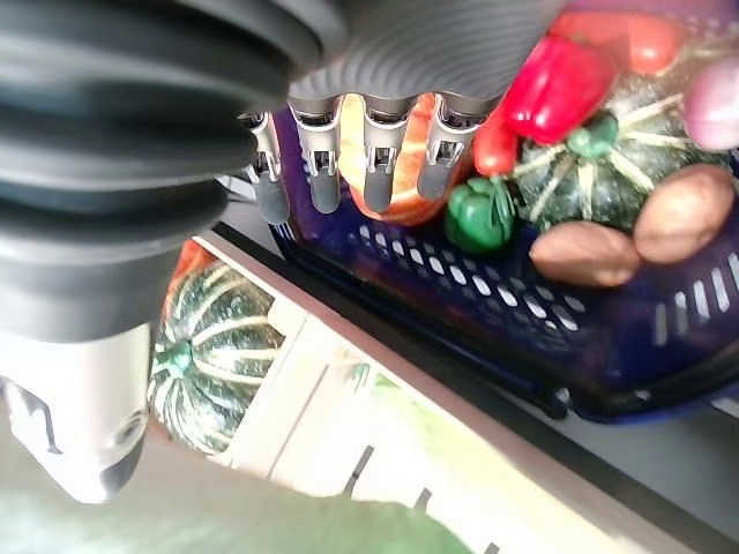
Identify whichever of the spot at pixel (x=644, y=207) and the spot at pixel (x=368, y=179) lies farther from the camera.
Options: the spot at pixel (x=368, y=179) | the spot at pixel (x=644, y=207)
the spot at pixel (x=644, y=207)
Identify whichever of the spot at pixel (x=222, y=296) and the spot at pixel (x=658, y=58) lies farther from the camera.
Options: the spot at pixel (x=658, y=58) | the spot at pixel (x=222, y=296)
the spot at pixel (x=222, y=296)
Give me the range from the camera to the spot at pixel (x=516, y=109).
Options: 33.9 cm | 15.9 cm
33.9 cm
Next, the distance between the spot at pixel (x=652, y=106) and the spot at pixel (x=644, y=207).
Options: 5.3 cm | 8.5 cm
8.5 cm
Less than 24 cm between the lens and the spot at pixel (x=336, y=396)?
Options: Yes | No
No
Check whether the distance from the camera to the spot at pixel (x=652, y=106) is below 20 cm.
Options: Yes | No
No
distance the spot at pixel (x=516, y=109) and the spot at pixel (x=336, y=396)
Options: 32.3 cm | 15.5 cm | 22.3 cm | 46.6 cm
32.3 cm
